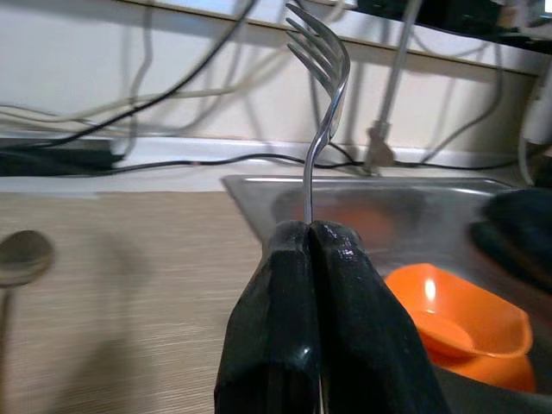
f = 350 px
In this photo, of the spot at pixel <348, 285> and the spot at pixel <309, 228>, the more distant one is the spot at pixel <309, 228>.
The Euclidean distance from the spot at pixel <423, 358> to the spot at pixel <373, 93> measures 59.9 cm.
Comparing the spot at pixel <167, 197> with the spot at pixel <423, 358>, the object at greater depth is the spot at pixel <167, 197>.
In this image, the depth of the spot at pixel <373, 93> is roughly 59.8 cm.
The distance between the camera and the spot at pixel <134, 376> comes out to 17.4 cm.
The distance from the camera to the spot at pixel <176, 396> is 16.7 cm.
